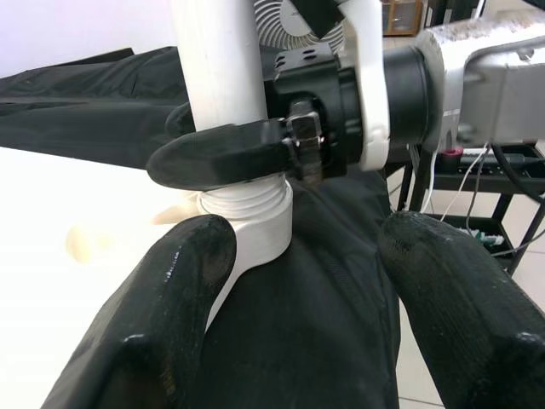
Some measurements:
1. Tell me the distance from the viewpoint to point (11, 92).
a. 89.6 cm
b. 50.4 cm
b
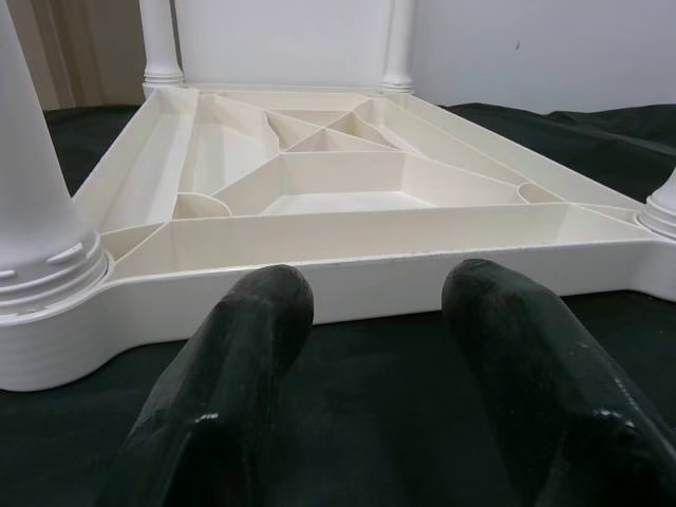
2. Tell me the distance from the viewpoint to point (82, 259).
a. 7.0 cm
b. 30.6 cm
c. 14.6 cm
c
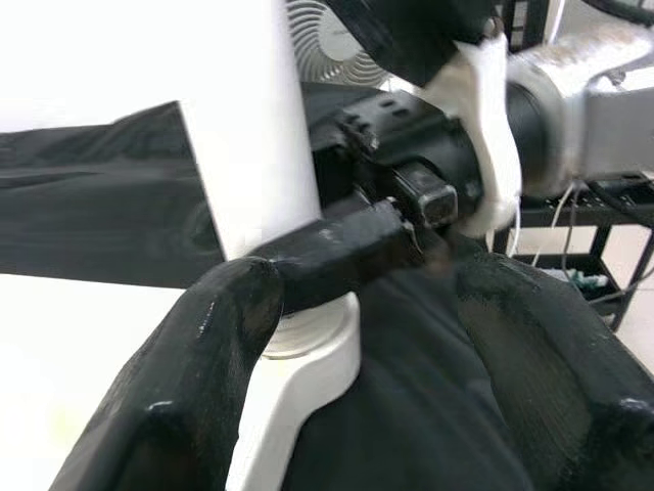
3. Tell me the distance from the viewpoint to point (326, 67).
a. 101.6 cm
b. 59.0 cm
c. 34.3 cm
b
